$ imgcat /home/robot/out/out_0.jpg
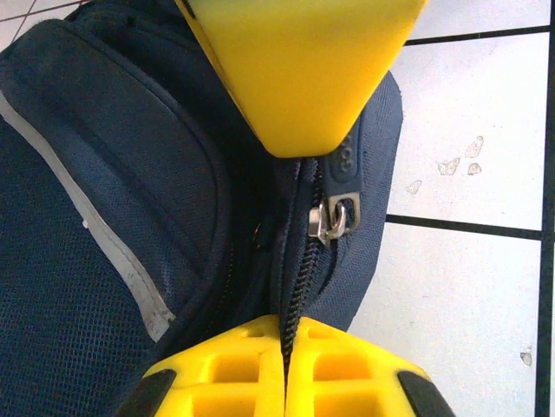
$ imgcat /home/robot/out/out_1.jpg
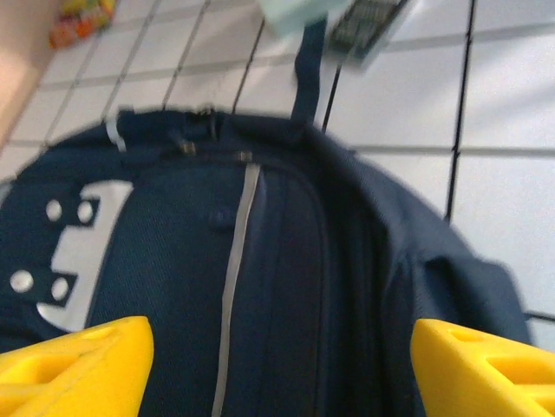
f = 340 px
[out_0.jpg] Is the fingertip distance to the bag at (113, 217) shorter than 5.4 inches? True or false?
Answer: true
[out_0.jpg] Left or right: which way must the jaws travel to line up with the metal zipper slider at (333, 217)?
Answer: right
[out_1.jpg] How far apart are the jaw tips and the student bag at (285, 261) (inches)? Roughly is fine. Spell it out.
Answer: four inches
